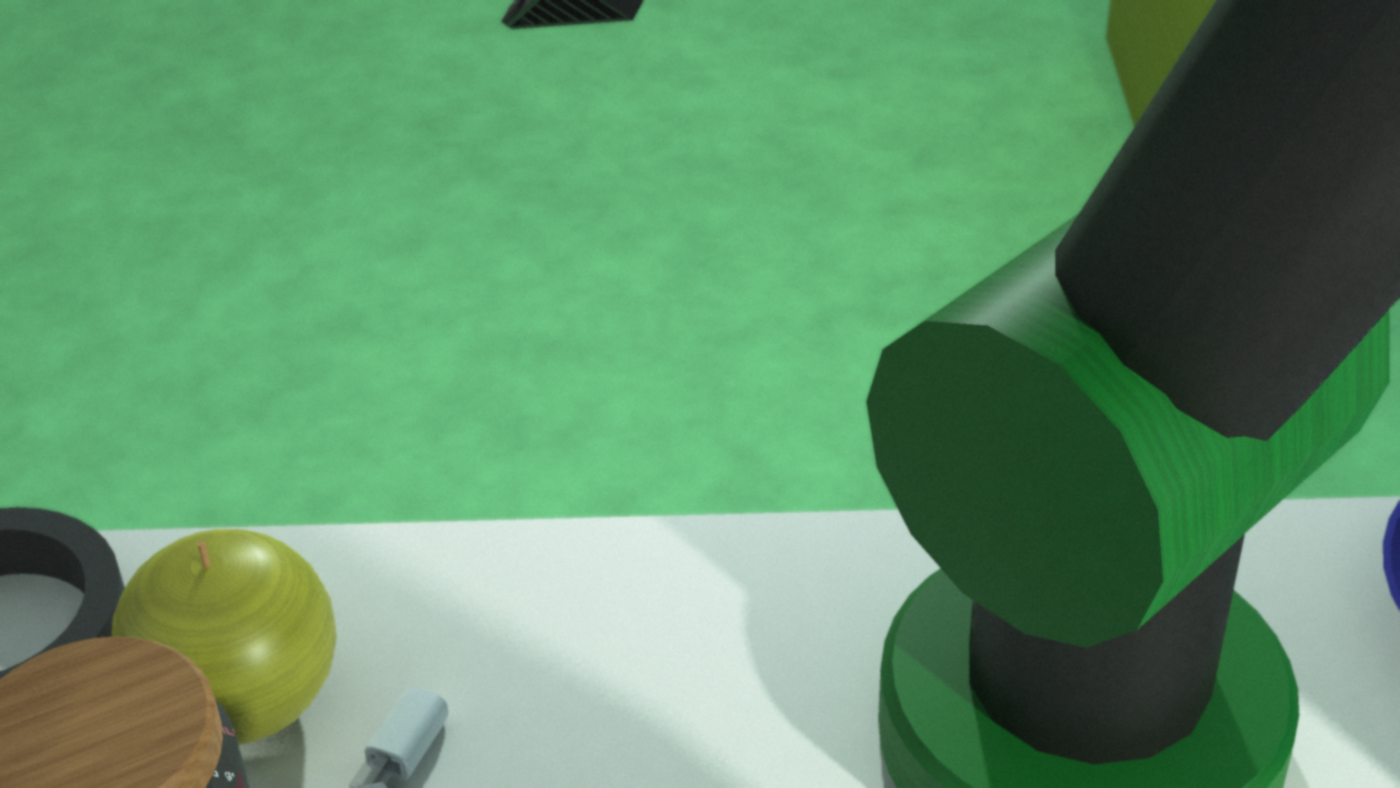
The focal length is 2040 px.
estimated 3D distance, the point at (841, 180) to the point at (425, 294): 52.8cm
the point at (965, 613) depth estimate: 71.5cm
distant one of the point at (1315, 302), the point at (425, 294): the point at (425, 294)
